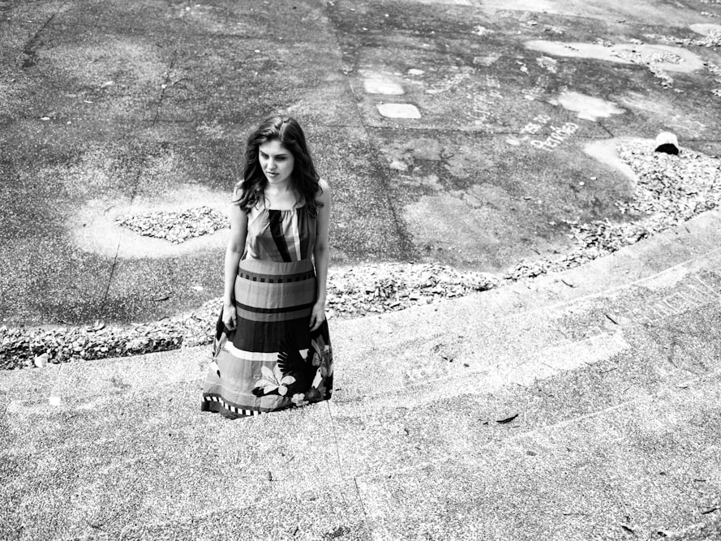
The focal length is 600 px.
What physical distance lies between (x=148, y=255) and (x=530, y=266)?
3.27m

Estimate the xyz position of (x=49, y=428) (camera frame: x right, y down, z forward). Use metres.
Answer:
(-1.81, 0.92, 3.49)

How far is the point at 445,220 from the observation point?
5802mm

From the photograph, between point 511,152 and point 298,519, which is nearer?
point 298,519

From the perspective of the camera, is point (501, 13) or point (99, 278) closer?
point (99, 278)

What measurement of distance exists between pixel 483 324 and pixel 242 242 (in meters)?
2.27

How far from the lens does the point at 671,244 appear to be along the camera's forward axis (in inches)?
222

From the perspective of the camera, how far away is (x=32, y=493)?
313 centimetres

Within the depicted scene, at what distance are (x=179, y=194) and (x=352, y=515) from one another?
147 inches

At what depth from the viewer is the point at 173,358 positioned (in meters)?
4.05

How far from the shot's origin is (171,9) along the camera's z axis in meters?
10.4

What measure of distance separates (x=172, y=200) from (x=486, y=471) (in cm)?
383

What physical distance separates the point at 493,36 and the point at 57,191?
7.96 m

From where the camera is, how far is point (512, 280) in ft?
16.8

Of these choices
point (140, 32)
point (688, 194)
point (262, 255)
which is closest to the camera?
point (262, 255)

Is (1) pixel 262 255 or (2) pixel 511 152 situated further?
(2) pixel 511 152

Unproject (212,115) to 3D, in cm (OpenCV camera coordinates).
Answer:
(-180, -188, 727)

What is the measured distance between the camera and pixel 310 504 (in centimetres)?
321

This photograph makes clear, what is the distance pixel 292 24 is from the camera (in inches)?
406

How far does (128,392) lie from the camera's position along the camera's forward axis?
12.4 ft

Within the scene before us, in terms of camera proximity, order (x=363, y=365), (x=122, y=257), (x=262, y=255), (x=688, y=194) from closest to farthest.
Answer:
(x=262, y=255) < (x=363, y=365) < (x=122, y=257) < (x=688, y=194)

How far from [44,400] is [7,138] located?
3972mm

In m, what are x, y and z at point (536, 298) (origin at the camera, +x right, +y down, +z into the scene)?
(1.44, 0.22, 4.89)
